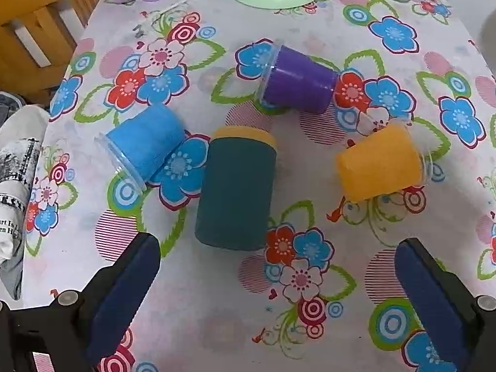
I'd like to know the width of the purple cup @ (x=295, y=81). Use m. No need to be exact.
I'd put it at 0.08 m.
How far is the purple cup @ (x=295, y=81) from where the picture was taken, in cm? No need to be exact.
Somewhere near 31 cm.
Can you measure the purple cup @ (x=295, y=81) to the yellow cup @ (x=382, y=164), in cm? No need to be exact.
Approximately 13 cm.
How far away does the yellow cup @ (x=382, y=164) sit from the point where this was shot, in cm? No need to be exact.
It's 27 cm away.
